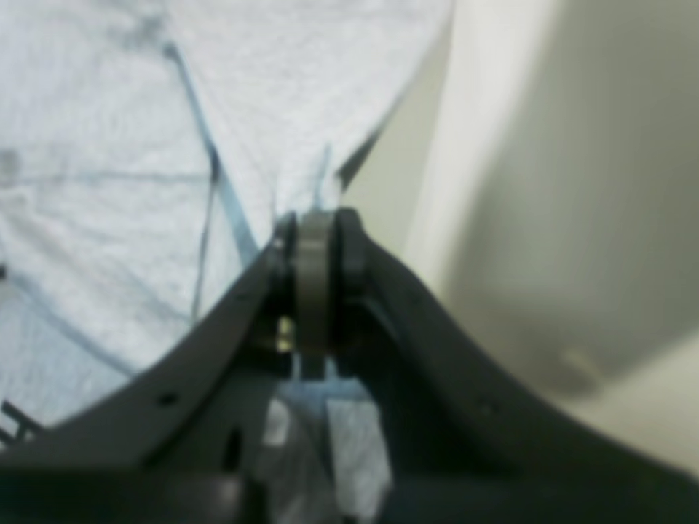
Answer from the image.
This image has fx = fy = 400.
What's the camera depth reading for the spot at [146, 231]?
Answer:
roughly 18.9cm
What's the camera depth reading for the spot at [32, 175]?
Answer:
roughly 20.2cm
What's the camera depth reading for the spot at [497, 49]?
Answer:
roughly 16.8cm
